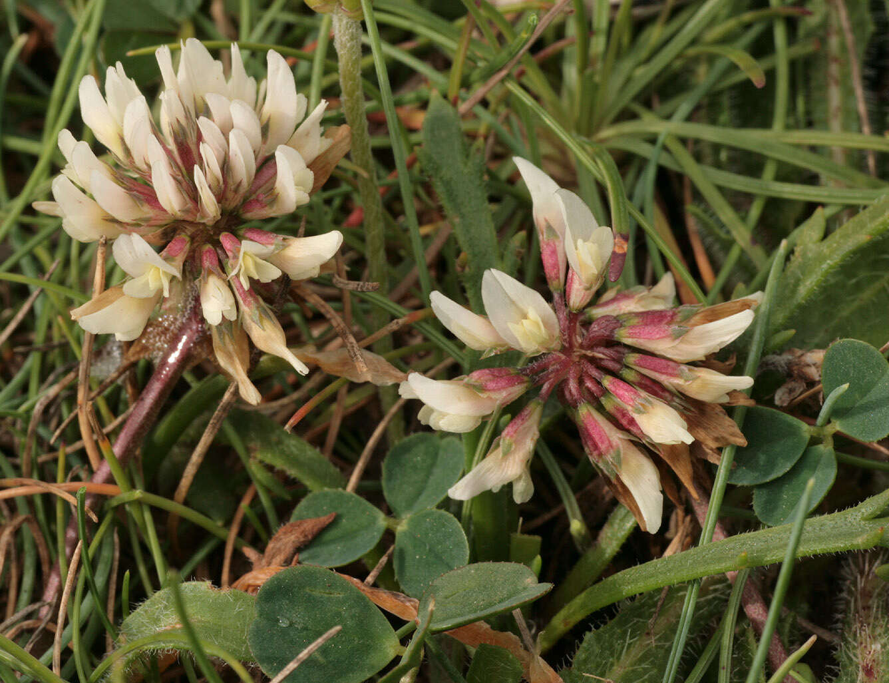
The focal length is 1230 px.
The z-distance from the camera to the second clover flower head located at 590,364 is 7.7cm.
Between the green leaflet located at 460,192 and the green stem located at 365,182, the distance is 0.8cm.
Measured point to point, the spot at pixel 596,80 and the dry brown grass stem located at 88,365 are 4.6cm apart.
The depth of the dry brown grass stem located at 88,365 is 8.8cm.
Relative to the camera, the green stem located at 365,182 sits at a depth of 8.6cm.
The z-distance from the camera to the green leaflet located at 460,192 is 8.9cm.
